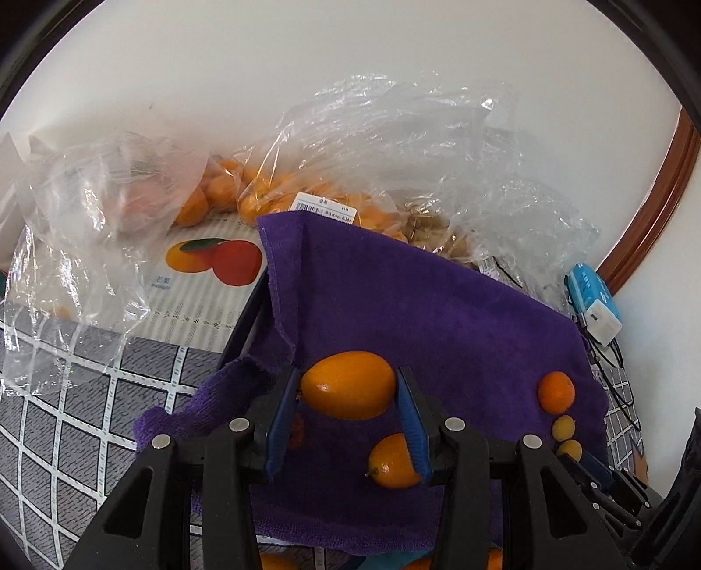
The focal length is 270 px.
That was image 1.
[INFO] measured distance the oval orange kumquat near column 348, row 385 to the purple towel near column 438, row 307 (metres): 0.148
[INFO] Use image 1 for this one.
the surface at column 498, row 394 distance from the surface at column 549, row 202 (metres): 0.232
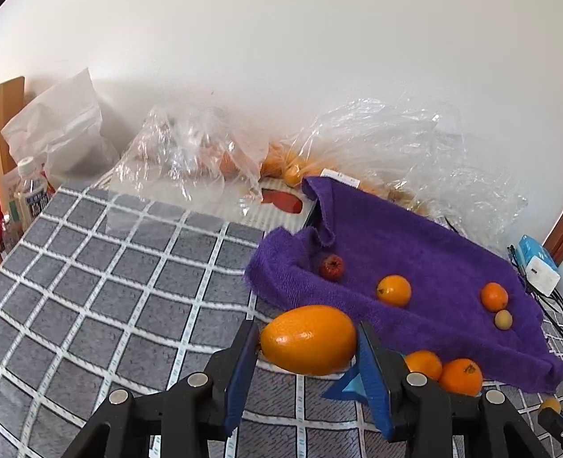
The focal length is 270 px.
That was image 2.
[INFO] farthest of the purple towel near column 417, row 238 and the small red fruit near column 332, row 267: purple towel
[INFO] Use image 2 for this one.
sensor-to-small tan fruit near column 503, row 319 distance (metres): 0.234
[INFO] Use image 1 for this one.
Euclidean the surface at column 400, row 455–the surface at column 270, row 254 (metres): 0.138
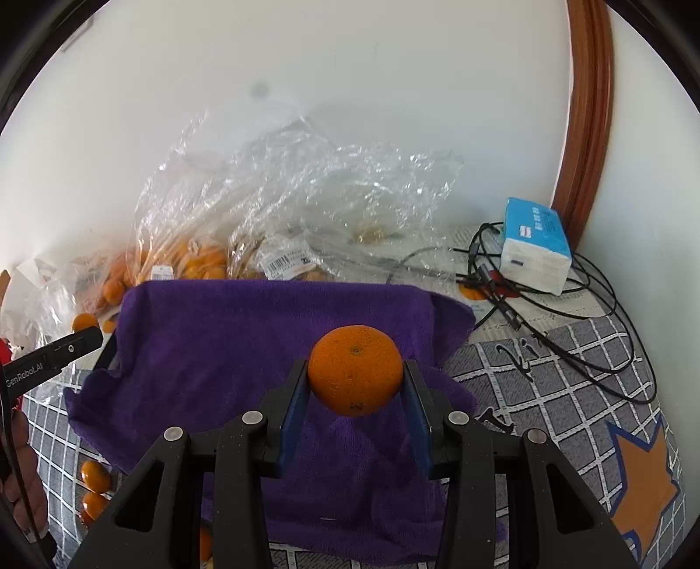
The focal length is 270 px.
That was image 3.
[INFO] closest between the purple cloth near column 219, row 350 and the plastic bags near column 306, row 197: purple cloth
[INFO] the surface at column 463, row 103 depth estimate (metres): 0.270
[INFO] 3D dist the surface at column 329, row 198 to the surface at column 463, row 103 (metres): 0.230
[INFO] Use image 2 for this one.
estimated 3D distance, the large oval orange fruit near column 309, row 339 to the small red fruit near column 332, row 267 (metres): 0.144
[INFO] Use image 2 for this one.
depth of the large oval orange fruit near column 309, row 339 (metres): 0.098
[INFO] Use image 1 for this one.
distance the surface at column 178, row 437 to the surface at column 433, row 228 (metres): 0.266
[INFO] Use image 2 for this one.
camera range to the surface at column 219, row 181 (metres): 0.298
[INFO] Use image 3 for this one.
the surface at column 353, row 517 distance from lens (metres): 0.131
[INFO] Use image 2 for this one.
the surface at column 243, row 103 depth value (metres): 0.438
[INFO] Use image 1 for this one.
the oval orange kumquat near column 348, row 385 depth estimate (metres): 0.101
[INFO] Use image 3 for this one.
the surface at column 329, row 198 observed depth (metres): 0.285
